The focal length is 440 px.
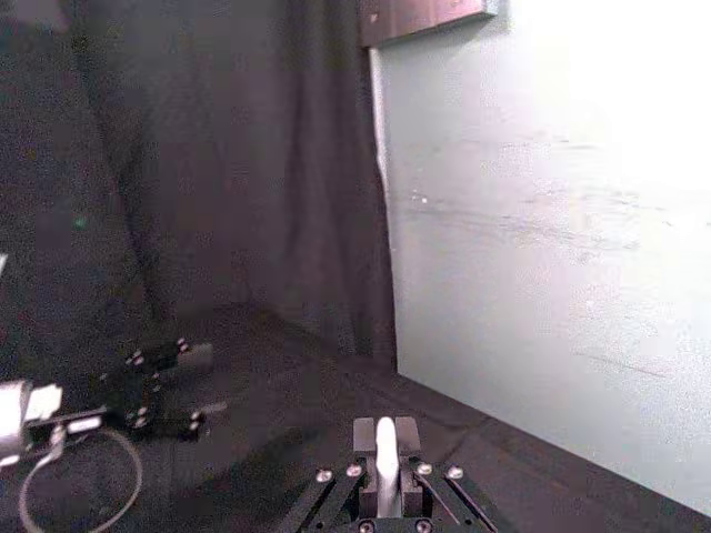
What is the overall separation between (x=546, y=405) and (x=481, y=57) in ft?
2.02

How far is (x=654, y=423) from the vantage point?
660mm

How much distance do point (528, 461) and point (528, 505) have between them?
0.165 ft

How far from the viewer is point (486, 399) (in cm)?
88.6

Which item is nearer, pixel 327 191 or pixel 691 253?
pixel 691 253

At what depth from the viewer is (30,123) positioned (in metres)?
0.66

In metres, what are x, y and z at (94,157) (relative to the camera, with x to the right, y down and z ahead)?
(-0.429, -0.182, 0.716)

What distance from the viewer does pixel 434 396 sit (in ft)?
1.75

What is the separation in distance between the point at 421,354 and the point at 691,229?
571 millimetres

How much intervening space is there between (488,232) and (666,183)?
27.8 centimetres

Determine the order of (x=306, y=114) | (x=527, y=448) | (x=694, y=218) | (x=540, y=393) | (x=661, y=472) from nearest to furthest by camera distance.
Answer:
(x=527, y=448), (x=694, y=218), (x=661, y=472), (x=540, y=393), (x=306, y=114)

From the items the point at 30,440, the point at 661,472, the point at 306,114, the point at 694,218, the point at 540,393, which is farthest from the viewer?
the point at 306,114

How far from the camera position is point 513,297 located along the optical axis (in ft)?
2.56

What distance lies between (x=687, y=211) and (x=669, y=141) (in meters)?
0.09

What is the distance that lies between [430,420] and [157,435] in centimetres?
28.4

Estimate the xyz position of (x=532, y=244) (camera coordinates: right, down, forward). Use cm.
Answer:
(29.7, -3.7, 73.0)

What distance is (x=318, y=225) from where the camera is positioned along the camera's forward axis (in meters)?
0.93

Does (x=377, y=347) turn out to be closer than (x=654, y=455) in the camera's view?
No

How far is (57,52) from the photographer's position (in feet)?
2.14

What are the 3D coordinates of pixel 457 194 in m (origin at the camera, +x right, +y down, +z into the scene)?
(0.190, -0.135, 0.814)

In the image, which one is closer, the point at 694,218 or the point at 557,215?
the point at 694,218

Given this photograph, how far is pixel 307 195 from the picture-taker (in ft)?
2.97

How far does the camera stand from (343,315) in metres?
1.00
